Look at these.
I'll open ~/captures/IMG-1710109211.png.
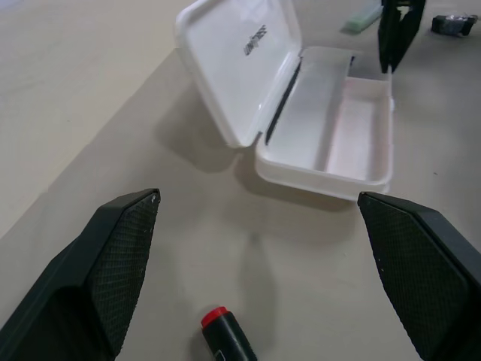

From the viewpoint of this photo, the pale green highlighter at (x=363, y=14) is 38 cm away.
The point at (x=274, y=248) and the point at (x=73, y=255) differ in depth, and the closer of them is the point at (x=73, y=255).
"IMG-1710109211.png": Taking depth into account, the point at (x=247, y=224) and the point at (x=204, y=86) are 10 cm apart.
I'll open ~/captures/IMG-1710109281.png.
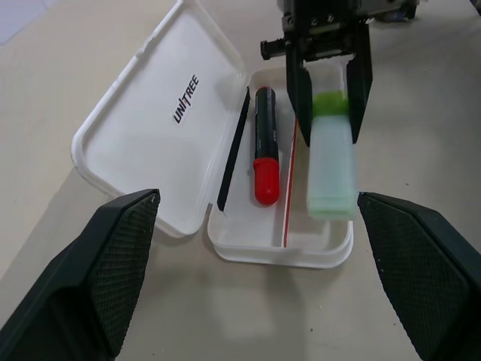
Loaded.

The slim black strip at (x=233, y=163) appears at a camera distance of 24 cm.
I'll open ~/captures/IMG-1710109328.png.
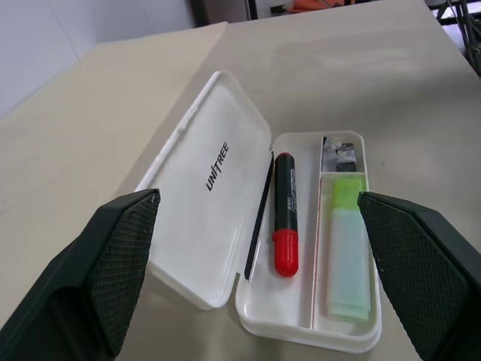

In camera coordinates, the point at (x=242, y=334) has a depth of 19 cm.
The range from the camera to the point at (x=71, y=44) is 73 cm.
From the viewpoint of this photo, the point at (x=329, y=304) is 19 cm away.
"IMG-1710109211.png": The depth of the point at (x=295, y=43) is 30 cm.
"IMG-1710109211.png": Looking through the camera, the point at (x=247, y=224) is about 21 cm away.
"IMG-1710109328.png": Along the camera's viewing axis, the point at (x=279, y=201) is 25 cm out.
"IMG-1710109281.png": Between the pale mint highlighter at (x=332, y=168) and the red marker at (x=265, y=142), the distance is 7 cm.
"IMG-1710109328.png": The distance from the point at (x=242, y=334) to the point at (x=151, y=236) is 13 cm.
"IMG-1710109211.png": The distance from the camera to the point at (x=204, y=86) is 18 cm.
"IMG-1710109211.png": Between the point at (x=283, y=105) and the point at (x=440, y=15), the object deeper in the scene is the point at (x=440, y=15).
